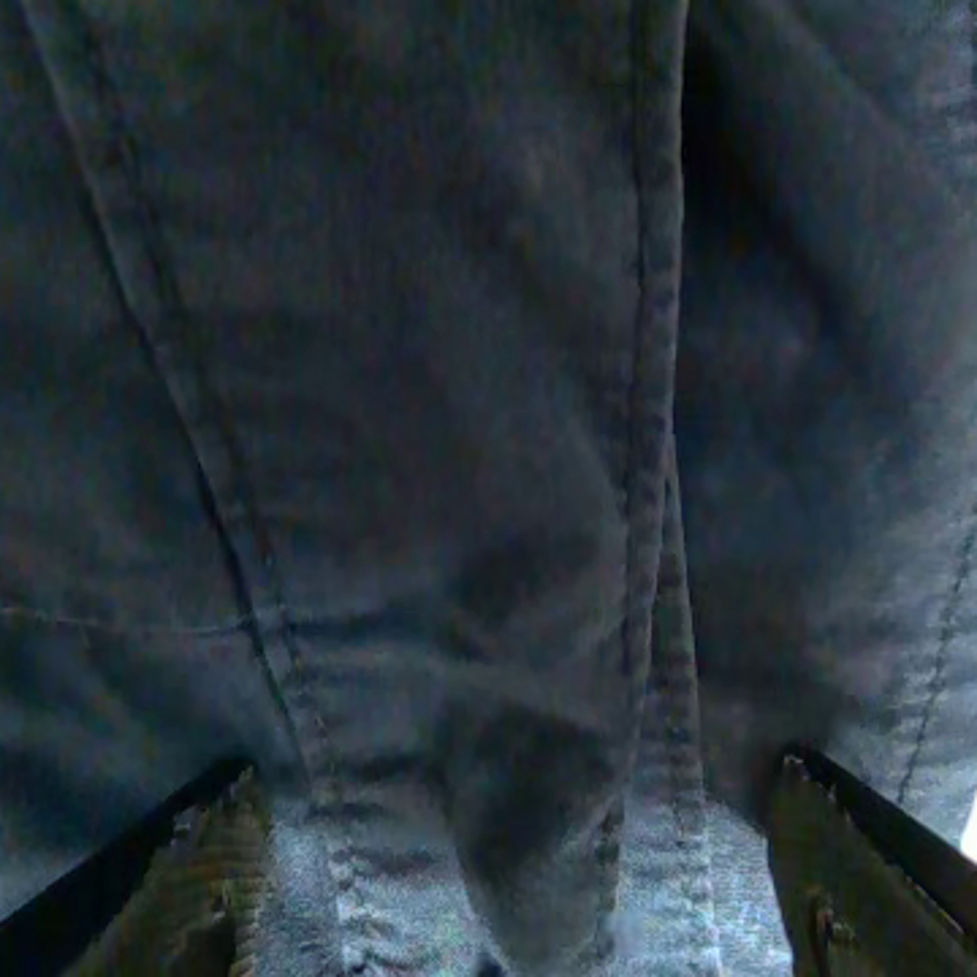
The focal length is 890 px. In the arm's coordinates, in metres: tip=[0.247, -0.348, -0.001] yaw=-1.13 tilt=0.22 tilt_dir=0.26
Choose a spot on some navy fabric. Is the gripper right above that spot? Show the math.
Navy fabric: at (359, 394)
Spot straight below the gripper: (511, 802)
Offset right in the picture ≈ -0.014 m
Offset up in the picture ≈ 0.044 m
Picture right, in the arm's axes = (cos(yaw), sin(yaw)) = (cos(-1.13), sin(-1.13)) = (0.427, -0.904)
Picture up, in the arm's axes = (-sin(yaw), cos(yaw)) = (0.904, 0.427)
Move = offset right × picture right + offset up × picture up = -0.014 × (0.427, -0.904) + 0.044 × (0.904, 0.427) = (0.034, 0.031) m
Target = tip + move = (0.247, -0.348) + (0.034, 0.031) = (0.281, -0.317) m
Distance to move = √(0.034² + 0.031²) = 0.046 m
Lined up (within 0.02 m)? 0.046 ≥ 0.02, so no
